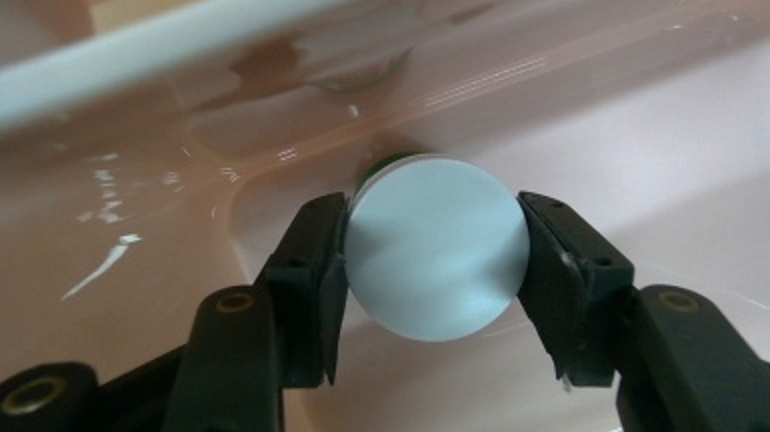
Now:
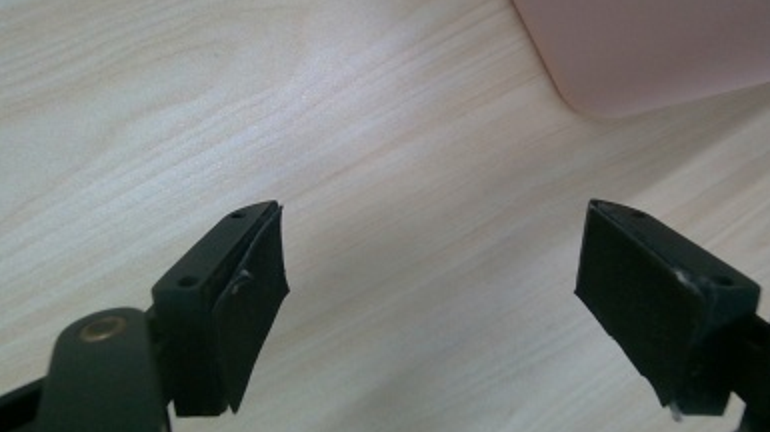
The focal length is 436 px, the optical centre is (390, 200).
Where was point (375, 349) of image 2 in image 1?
out of view
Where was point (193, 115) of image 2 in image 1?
out of view
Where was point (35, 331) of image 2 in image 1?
out of view
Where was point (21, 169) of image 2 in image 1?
out of view
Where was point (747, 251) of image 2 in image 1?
out of view
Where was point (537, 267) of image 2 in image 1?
out of view
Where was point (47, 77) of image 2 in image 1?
out of view
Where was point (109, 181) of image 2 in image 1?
out of view
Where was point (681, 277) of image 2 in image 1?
on the gripper
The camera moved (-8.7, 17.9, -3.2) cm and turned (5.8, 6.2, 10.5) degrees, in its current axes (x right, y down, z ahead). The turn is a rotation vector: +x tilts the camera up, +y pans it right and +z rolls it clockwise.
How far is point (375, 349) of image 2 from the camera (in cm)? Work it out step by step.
In image 1: out of view, so can't triangulate
Depth ~ 17.4 cm
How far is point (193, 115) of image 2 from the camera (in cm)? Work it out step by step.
In image 1: out of view, so can't triangulate
Depth ~ 16.0 cm
